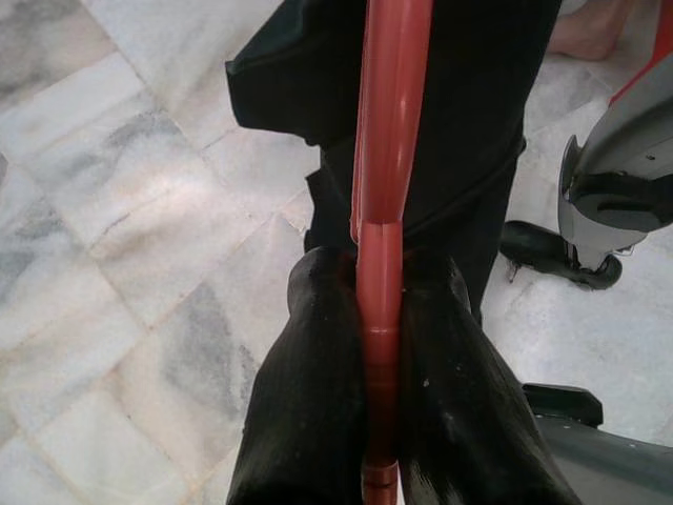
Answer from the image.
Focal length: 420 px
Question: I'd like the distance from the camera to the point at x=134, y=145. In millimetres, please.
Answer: 797 mm

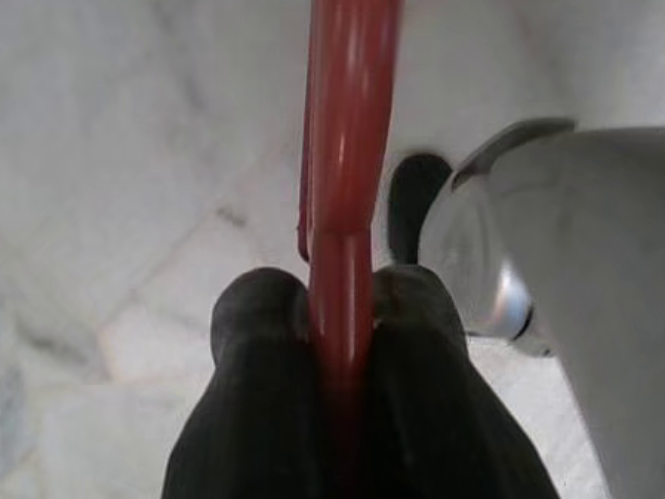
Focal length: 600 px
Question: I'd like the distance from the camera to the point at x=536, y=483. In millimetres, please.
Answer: 61 mm

